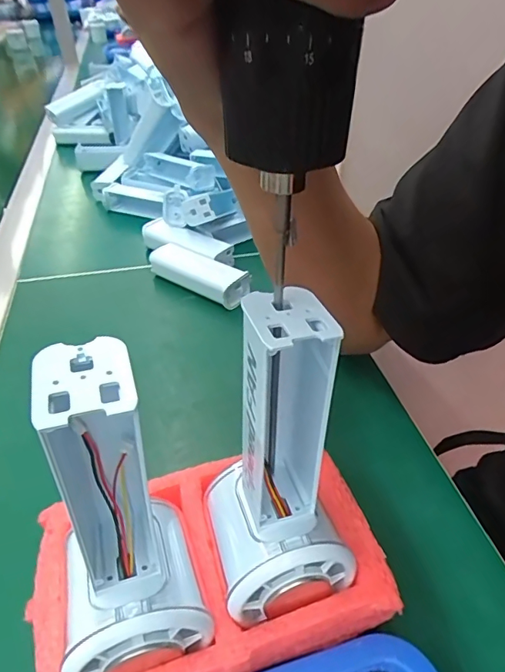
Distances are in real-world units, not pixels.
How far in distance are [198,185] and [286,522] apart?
45.0 centimetres

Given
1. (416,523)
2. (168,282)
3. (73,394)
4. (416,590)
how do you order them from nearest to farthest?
(73,394)
(416,590)
(416,523)
(168,282)

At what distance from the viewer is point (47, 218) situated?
598 mm

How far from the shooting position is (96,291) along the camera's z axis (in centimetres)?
48.0

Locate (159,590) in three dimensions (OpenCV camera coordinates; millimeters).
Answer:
(-35, 96, 180)

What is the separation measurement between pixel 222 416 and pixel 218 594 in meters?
0.15

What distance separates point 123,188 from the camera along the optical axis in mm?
601

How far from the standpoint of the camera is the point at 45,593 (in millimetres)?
203

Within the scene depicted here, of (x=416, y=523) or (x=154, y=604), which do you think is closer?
(x=154, y=604)

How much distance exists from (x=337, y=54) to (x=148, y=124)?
1.889 ft

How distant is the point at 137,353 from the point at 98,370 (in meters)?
0.27

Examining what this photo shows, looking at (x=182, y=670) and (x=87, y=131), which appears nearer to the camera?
(x=182, y=670)

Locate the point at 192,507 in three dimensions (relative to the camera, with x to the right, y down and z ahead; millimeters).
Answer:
(-30, 85, 236)

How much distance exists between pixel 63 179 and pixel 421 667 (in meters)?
0.73

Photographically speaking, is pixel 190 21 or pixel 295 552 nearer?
pixel 190 21

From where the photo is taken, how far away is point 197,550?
0.22m

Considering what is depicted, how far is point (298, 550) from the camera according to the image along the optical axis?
0.19 m

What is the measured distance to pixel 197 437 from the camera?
1.066ft

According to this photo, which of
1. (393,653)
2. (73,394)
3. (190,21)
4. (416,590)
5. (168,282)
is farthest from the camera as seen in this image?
(168,282)

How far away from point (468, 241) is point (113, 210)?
0.47 metres

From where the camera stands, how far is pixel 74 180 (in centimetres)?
71.9

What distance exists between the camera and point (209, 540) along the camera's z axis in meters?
0.22

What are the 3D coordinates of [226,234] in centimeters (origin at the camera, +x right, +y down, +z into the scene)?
(-2.8, -11.1, 51.8)
